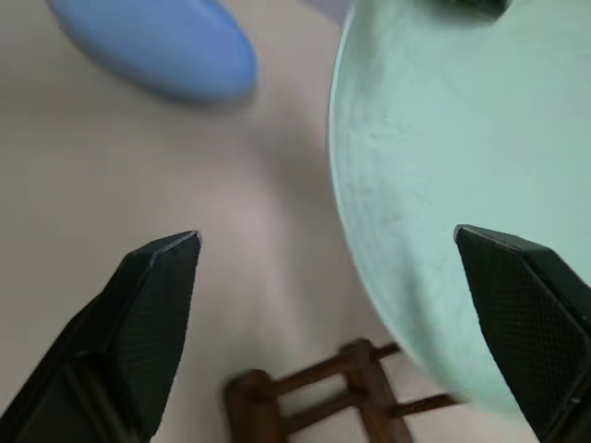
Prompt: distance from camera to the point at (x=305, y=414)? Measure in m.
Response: 0.214

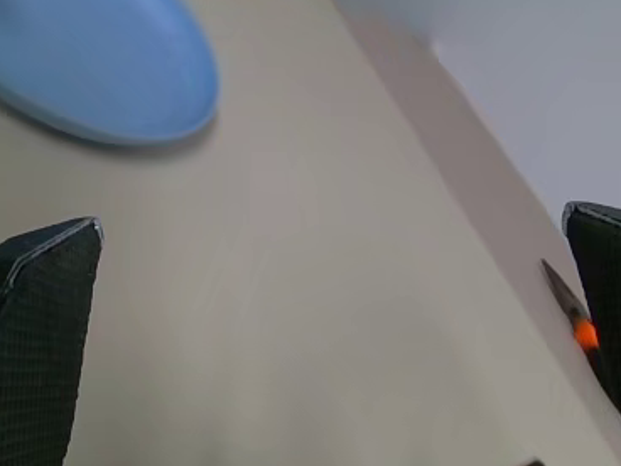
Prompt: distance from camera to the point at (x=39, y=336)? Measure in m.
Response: 0.076

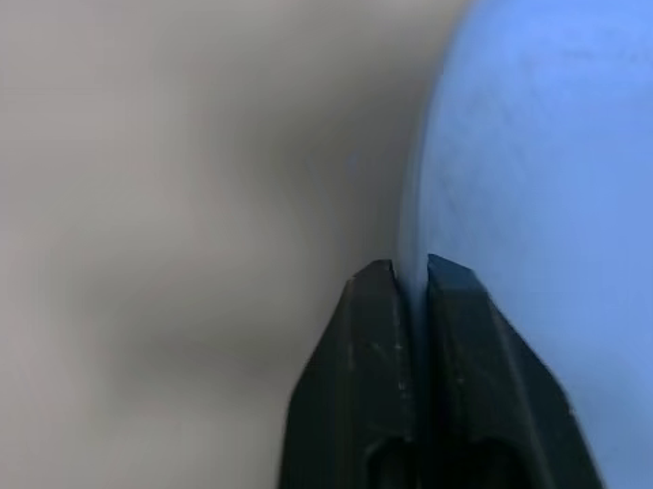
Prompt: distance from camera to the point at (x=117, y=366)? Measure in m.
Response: 0.108

